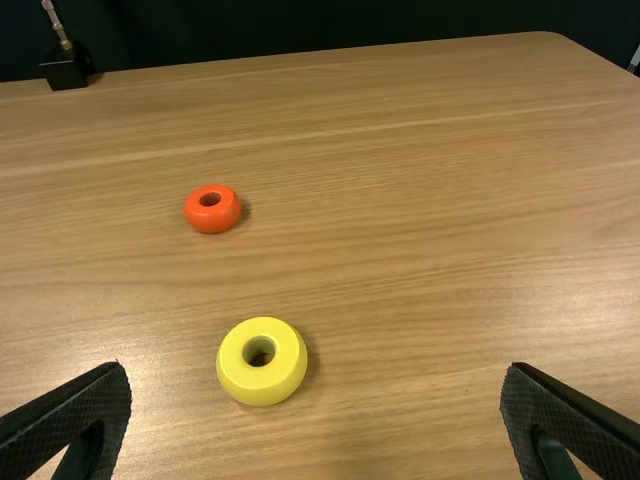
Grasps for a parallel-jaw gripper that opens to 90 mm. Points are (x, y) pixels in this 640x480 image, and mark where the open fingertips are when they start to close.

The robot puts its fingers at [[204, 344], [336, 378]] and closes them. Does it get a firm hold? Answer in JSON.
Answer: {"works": true}

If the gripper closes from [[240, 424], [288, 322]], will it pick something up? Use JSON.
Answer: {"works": true}

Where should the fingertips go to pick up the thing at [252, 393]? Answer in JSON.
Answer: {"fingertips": [[201, 389], [324, 349]]}

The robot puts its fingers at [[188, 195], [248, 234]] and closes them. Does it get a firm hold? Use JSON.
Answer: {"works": true}

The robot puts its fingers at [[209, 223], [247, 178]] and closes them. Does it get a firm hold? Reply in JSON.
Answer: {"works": false, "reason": "finger_hits_object"}

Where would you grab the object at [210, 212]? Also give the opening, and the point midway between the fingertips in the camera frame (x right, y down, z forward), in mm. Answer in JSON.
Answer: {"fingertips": [[173, 225], [254, 204]], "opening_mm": 65, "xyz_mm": [-79, -21, 310]}

